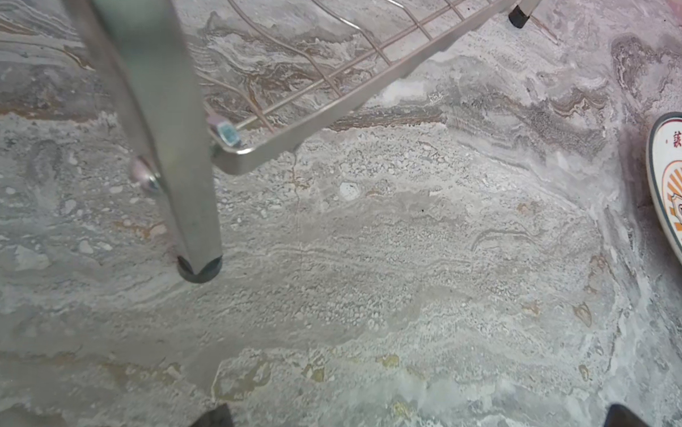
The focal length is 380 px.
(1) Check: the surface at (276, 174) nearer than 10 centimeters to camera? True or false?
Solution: false
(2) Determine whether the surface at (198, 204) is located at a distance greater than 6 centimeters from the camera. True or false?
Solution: true
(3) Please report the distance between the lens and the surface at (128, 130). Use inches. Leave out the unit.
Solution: 3.4
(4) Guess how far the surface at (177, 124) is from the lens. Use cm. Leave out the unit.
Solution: 8.3
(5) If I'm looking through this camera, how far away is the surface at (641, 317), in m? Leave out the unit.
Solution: 0.235
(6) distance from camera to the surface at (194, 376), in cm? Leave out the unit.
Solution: 16.0
